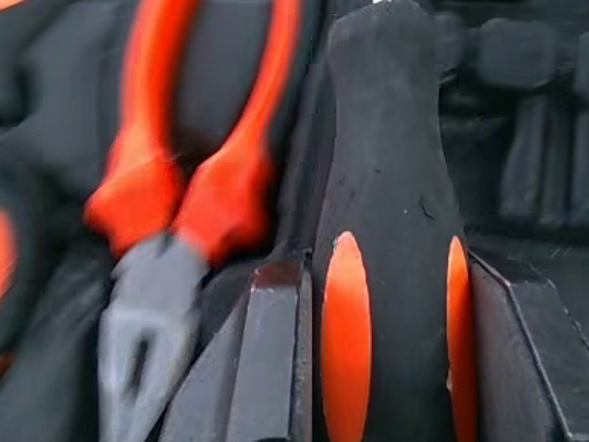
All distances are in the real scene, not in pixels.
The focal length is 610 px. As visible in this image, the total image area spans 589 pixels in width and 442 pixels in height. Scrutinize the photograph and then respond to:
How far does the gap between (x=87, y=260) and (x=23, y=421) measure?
0.038 m

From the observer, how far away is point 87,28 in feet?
0.557

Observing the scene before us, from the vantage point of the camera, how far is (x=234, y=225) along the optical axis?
13.4cm

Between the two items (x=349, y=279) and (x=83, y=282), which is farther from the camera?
(x=83, y=282)

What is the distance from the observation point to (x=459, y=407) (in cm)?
7.8

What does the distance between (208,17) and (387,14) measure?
0.266 ft

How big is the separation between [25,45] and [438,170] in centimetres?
13.0

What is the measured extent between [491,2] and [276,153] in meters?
0.073

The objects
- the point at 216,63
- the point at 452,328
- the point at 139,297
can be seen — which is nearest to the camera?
the point at 452,328

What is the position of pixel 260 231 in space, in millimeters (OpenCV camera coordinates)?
(-7, 3, 135)

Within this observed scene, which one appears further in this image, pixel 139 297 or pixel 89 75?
pixel 89 75

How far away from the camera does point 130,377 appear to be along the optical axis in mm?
132

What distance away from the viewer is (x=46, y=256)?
5.92 inches

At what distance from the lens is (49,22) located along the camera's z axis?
0.563ft

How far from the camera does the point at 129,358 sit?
134mm

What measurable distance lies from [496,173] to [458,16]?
4.5 centimetres

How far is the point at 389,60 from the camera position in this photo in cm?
9.6

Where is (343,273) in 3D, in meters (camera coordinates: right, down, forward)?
(0.007, 0.007, 0.082)

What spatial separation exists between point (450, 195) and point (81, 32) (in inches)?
4.86

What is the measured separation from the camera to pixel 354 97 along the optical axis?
0.317 ft

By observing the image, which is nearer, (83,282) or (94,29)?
(83,282)

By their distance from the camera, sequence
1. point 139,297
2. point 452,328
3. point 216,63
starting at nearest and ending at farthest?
point 452,328 → point 139,297 → point 216,63

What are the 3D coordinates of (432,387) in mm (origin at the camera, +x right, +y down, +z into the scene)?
(18, 22, 77)
